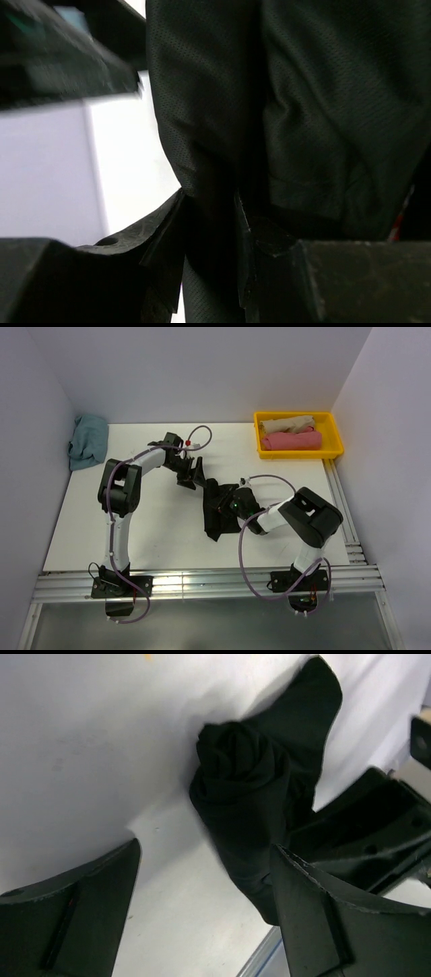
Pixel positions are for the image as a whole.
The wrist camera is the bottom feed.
Q: gripper has to go right for the black t-shirt at 246,788?
A: Yes
Q: Project the fingertip-to-black t-shirt at 246,788 vector onto the approach axis: how long is it?
A: 0.026 m
